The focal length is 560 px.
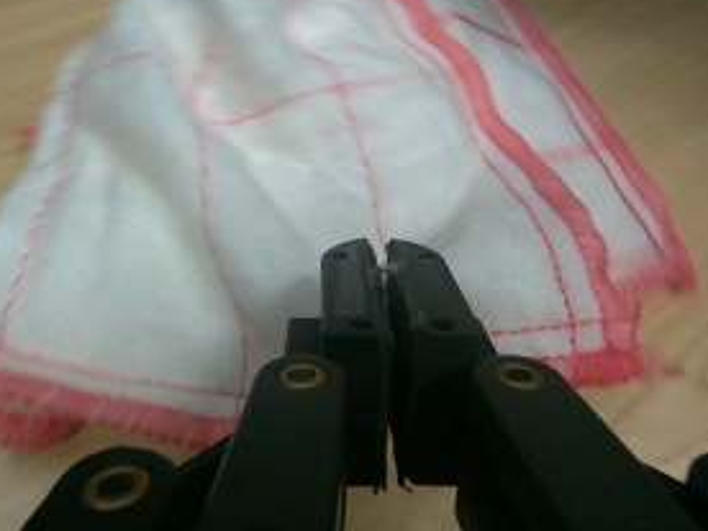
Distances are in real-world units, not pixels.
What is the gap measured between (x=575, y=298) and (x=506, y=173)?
1.68 inches

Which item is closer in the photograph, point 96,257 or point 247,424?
point 247,424

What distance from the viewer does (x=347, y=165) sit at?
0.149 metres

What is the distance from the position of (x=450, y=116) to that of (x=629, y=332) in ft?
0.251

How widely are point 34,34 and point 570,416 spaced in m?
0.200

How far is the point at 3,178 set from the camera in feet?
0.491

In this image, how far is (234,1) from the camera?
17.4 cm

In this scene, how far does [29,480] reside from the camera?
0.366ft

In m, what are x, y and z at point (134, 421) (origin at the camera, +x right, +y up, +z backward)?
(-0.041, -0.029, -0.101)

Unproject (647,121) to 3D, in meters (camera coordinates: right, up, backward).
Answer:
(0.092, 0.045, -0.179)

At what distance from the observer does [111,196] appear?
0.438ft

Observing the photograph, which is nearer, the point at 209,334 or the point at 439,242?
the point at 209,334

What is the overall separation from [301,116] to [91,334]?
0.084 metres

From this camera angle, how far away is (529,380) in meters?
0.072

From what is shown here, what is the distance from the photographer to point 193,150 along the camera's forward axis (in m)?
0.142

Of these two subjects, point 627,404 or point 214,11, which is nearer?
point 627,404

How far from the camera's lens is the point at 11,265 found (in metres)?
0.117
